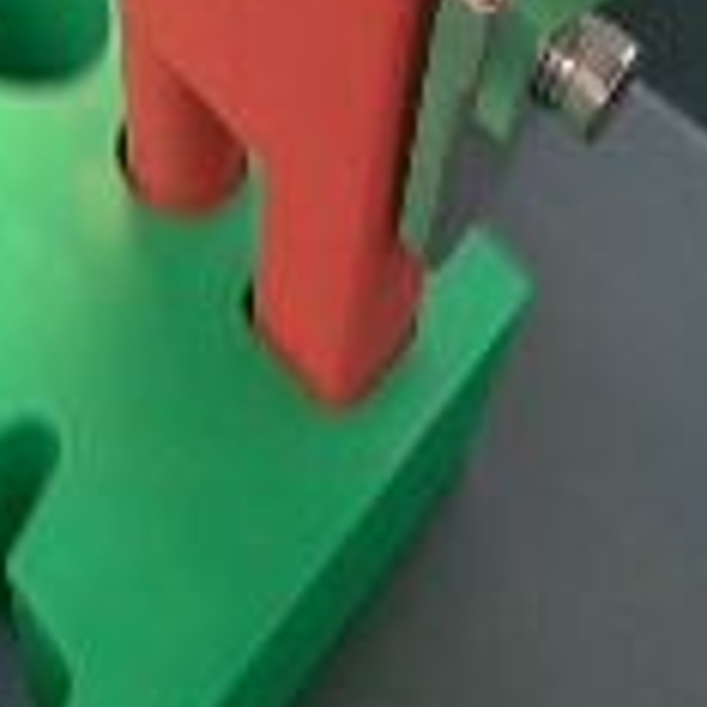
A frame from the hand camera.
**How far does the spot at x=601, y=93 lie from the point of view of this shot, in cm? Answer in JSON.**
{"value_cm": 11.1}

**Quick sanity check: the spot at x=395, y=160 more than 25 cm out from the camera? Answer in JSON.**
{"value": false}

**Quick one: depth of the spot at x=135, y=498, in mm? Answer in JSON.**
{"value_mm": 154}

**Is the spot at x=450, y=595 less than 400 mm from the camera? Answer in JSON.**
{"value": true}

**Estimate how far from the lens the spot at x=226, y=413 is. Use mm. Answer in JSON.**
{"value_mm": 164}

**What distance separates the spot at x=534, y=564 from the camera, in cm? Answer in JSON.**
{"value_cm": 22.0}

